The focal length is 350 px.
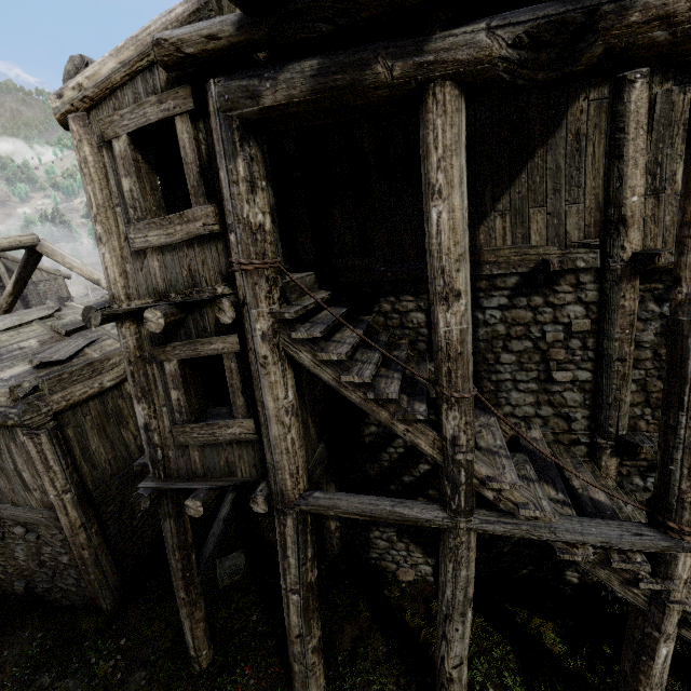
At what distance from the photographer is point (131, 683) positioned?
665 centimetres

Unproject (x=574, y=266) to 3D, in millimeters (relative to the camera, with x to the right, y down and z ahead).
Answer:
(3222, -1114, 4852)

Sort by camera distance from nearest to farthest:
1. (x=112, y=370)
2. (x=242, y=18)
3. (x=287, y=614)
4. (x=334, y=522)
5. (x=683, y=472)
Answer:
(x=242, y=18) → (x=683, y=472) → (x=287, y=614) → (x=334, y=522) → (x=112, y=370)

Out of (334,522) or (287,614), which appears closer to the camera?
(287,614)

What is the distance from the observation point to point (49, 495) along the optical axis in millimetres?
7289

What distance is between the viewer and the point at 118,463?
8.76 meters

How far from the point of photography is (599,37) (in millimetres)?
2766

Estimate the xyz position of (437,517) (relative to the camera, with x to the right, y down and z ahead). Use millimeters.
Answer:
(1168, 2179, 4371)

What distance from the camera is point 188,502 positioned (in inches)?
196

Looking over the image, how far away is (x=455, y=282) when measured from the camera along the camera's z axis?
3.56 metres

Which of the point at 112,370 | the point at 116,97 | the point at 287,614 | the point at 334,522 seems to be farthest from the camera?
the point at 112,370

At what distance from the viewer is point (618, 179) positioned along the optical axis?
4746 millimetres

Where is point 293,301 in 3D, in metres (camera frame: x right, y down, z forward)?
(-0.73, -0.61, 4.79)

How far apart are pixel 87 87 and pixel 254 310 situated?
127 inches

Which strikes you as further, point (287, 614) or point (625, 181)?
point (287, 614)

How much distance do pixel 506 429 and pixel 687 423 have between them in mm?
2657

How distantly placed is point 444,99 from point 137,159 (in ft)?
12.1

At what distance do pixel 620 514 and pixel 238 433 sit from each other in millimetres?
5494

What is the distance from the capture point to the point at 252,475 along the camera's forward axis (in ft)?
17.1

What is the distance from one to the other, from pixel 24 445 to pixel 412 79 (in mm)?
9457

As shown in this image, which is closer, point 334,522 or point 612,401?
point 612,401

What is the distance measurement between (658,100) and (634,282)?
231 centimetres

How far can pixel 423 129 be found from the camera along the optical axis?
332cm
